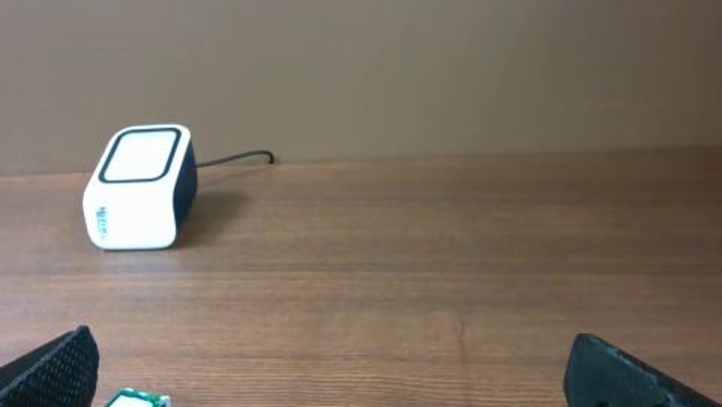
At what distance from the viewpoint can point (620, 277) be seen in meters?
0.409

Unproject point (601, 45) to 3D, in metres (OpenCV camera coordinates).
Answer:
(0.272, -0.180, 0.559)

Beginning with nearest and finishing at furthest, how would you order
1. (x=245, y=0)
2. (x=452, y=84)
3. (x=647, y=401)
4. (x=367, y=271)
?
(x=647, y=401)
(x=367, y=271)
(x=245, y=0)
(x=452, y=84)

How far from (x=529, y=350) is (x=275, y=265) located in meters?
0.218

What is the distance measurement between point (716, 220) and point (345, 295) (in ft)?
1.176

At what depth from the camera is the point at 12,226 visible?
0.516m

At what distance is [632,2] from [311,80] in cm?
36.6

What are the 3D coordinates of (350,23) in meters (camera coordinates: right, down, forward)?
(-0.013, -0.205, 0.545)

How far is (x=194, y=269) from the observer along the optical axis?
1.425 ft

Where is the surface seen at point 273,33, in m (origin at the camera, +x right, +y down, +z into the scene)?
(-0.102, -0.197, 0.550)

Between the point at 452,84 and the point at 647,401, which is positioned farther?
the point at 452,84

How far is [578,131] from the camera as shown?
0.610 meters

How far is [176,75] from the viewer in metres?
0.574

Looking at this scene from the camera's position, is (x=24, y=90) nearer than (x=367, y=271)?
No

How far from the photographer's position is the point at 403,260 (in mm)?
438

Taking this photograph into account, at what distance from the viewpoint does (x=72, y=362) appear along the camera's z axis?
8.5 cm

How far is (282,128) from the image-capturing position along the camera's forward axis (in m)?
0.608

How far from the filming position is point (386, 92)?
58.5cm

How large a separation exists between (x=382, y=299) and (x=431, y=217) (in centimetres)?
13.7

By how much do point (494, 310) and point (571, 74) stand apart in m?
0.336

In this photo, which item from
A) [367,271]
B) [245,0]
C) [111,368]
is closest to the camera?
[111,368]

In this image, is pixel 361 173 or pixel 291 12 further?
pixel 361 173

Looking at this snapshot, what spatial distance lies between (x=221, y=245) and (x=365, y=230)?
0.462 feet
